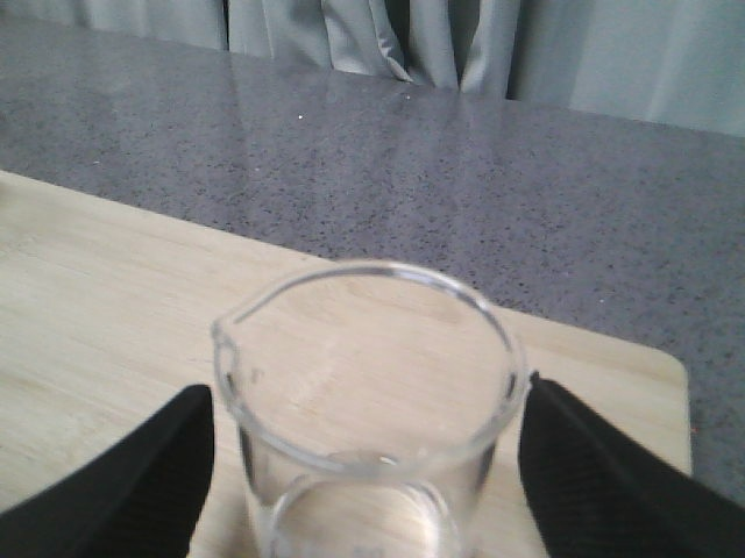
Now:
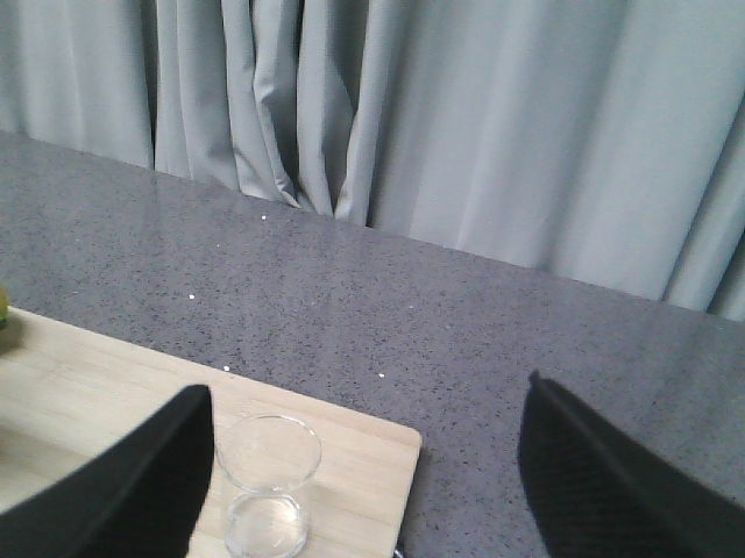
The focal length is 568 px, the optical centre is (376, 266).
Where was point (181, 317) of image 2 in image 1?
[238, 193]
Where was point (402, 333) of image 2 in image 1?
[589, 217]
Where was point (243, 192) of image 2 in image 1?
[337, 68]
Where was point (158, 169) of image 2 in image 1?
[233, 50]
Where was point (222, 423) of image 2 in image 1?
[282, 330]
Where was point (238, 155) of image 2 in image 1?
[329, 17]
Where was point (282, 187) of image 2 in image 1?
[387, 51]
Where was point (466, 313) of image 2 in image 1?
[691, 193]
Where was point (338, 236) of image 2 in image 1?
[468, 108]
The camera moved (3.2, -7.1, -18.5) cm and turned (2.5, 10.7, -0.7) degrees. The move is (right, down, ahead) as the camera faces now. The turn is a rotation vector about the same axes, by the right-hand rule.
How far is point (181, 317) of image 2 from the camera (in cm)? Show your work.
In image 1: (238, 193)
Lens distortion: small
Without the rotation = (238, 193) rotated by (-2.5, -10.7, 0.7) degrees = (121, 212)
Shift in y = 212 − 317 = -105 px
Pixels from centre = 212 − 266 = -54 px
Depth = (focal length × move down − pixels from centre × move ahead) / shift = (568 × (-7.1) − (-54) × (-18.5)) / (-105) = (-4032.8 − 999) / (-105) = -5031.8 / (-105) = 47.9 cm
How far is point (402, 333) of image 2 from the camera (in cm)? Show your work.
In image 1: (589, 217)
Lens distortion: small
Without the rotation = (589, 217) rotated by (-2.5, -10.7, 0.7) degrees = (475, 246)
Shift in y = 246 − 333 = -87 px
Pixels from centre = 246 − 266 = -20 px
Depth = (focal length × move down − pixels from centre × move ahead) / shift = (568 × (-7.1) − (-20) × (-18.5)) / (-87) = (-4032.8 − 370) / (-87) = -4402.8 / (-87) = 50.6 cm
